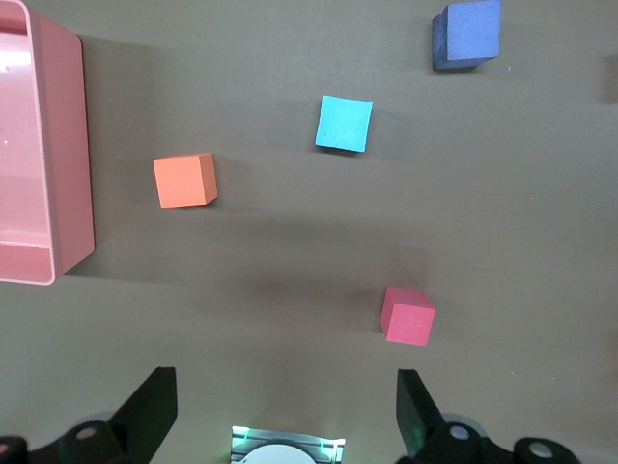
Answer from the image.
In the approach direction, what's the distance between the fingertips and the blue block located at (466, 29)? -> 28.1 cm
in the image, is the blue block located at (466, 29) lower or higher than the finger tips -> higher
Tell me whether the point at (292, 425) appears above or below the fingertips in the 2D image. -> below
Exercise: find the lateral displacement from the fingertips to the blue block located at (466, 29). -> 18.5 cm to the right
